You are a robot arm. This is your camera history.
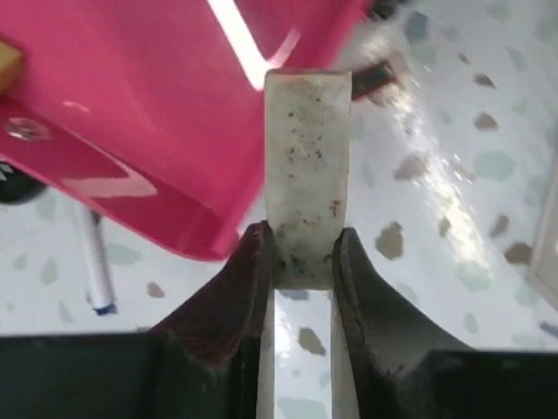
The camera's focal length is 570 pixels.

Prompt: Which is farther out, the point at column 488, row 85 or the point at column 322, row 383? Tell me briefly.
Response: The point at column 322, row 383, I'd say.

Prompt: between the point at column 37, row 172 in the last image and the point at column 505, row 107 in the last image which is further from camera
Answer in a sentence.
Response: That would be the point at column 505, row 107 in the last image.

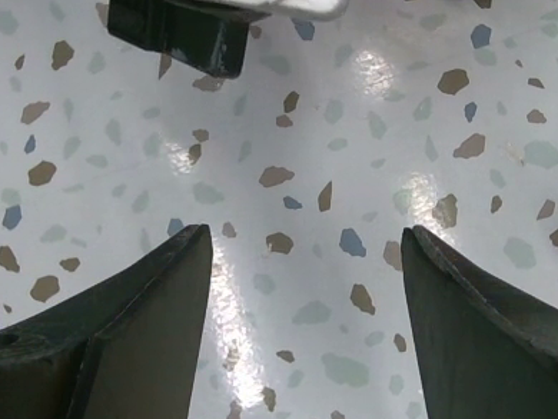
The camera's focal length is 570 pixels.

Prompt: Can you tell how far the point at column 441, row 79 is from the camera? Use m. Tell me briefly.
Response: The point at column 441, row 79 sits about 0.326 metres away.

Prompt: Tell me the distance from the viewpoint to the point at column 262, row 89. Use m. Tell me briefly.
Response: Its depth is about 0.341 metres.

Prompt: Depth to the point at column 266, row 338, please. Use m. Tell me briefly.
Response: The depth is 0.328 metres.

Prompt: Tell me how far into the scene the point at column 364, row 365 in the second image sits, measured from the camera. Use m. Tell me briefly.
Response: Roughly 0.319 metres.

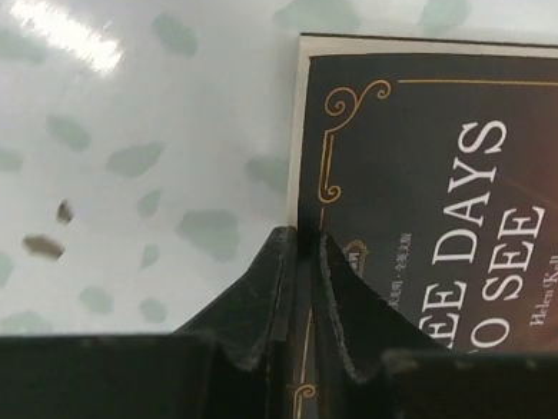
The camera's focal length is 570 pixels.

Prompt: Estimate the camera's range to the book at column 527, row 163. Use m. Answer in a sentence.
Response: The camera is 0.150 metres from the book at column 527, row 163.

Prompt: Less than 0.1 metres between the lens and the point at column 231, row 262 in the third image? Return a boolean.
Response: False

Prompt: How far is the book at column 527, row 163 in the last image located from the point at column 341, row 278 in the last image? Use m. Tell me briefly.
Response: roughly 0.076 metres

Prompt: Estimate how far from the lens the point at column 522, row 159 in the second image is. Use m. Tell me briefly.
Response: 0.315 metres or so.

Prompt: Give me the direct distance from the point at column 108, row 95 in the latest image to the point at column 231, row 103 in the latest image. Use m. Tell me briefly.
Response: approx 0.030 metres

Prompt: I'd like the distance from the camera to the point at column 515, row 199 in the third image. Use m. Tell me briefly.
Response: About 0.155 metres from the camera.

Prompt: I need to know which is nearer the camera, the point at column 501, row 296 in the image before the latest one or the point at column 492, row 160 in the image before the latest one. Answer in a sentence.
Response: That would be the point at column 501, row 296 in the image before the latest one.

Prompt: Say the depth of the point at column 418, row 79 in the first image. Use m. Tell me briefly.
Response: Around 0.270 metres.

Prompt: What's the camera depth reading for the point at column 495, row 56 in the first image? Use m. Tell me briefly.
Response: Around 0.265 metres.

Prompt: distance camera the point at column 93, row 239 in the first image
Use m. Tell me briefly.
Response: Somewhere near 0.299 metres.

